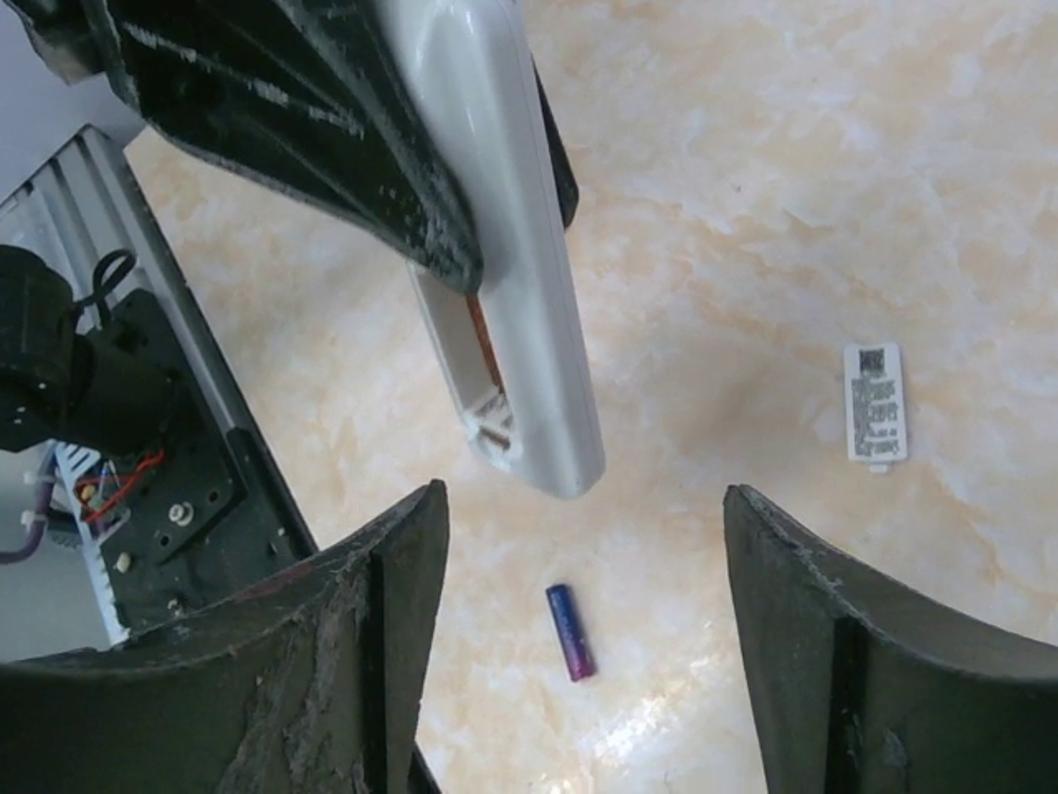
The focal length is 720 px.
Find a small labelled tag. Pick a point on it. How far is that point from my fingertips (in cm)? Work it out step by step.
Where the fingertips would meet: pixel (584, 501), depth ≈ 14.9 cm
Small labelled tag: pixel (873, 379), depth ≈ 31.7 cm
Ahead = object depth - fingertip depth = 31.7 - 14.9 = 16.8 cm
Right of the fingertips ≈ 12.4 cm
Down from the fingertips ≈ -3.0 cm
Straight-line distance = √(ahead² + right² + down²) = √(16.8² + 12.4² + (-3.0)²) = 21.1 cm
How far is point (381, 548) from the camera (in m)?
0.105
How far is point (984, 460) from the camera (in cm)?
29.4
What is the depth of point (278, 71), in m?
0.136
